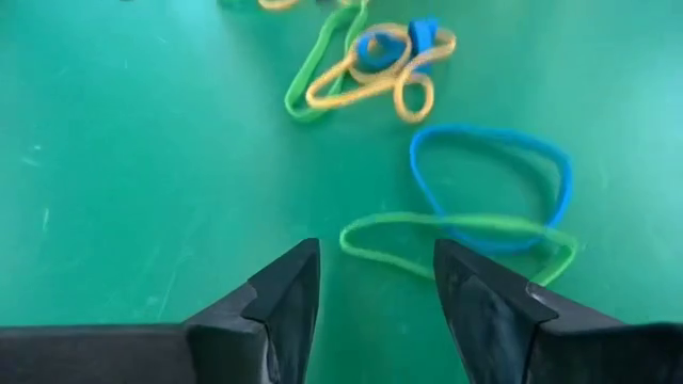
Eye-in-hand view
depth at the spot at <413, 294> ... 0.122 m
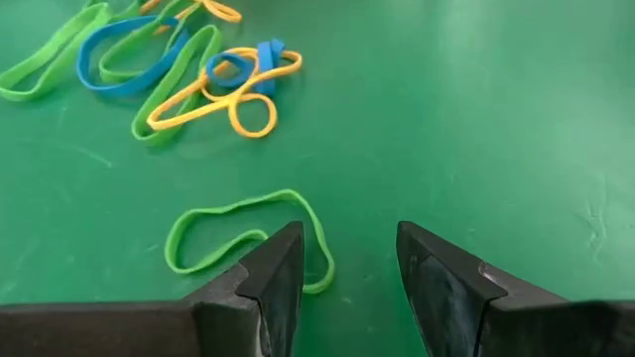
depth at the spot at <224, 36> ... 0.188 m
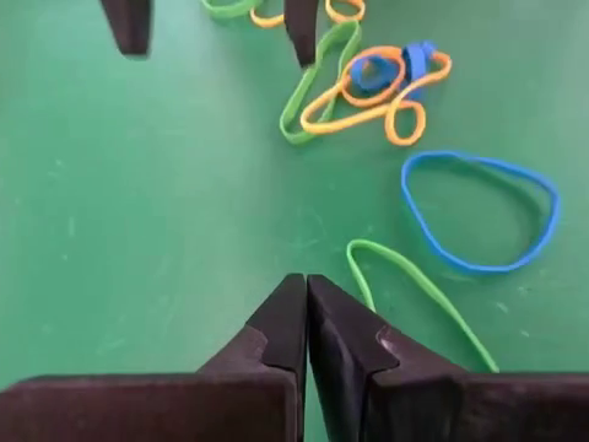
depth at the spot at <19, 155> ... 0.220 m
